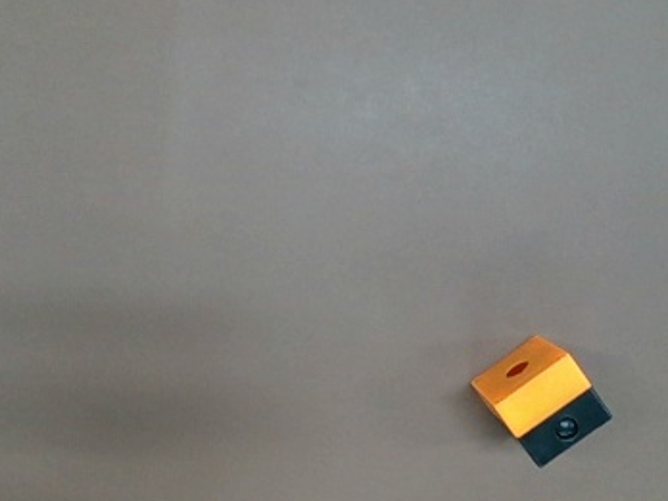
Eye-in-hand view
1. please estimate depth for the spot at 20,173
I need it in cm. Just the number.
60.9
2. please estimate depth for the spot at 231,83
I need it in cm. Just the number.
61.7
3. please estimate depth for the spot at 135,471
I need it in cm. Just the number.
64.0
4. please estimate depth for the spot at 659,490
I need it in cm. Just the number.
67.7
